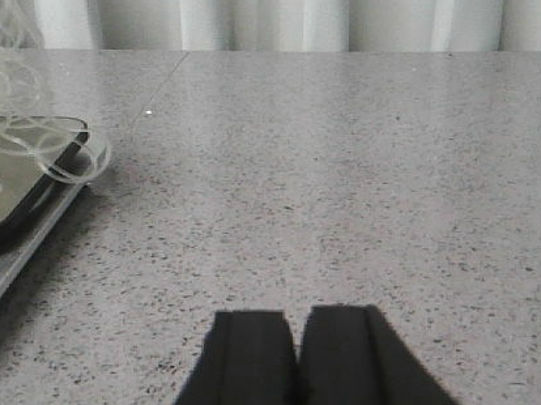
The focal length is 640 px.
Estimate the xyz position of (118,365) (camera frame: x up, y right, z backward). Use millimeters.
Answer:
(-62, -58, -250)

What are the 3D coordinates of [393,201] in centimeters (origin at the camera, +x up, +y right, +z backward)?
(0.0, 7.2, -37.2)

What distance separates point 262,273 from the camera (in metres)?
0.306

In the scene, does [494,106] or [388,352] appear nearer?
[388,352]

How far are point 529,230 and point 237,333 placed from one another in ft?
0.922

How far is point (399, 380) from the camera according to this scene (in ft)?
0.275

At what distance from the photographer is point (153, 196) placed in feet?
1.244

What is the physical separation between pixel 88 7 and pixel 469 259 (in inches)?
20.99

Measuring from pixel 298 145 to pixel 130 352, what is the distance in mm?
230

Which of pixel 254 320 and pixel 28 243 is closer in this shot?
pixel 254 320

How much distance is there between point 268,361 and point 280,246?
9.33 inches

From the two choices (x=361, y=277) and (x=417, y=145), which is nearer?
(x=361, y=277)

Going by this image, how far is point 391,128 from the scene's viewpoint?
0.479 metres

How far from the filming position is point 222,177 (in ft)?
1.326

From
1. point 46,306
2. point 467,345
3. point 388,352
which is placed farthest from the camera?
point 46,306

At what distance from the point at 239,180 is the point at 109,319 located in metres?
0.147

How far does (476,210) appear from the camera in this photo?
14.21 inches

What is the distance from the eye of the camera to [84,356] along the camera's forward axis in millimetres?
255

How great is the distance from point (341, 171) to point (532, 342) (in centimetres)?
17.8

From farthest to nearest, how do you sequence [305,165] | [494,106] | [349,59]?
[349,59] > [494,106] > [305,165]

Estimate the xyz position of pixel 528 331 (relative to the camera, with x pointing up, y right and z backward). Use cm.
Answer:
(-5.3, 10.6, -26.6)

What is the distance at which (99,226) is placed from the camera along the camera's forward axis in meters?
0.346

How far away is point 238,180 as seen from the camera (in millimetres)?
398
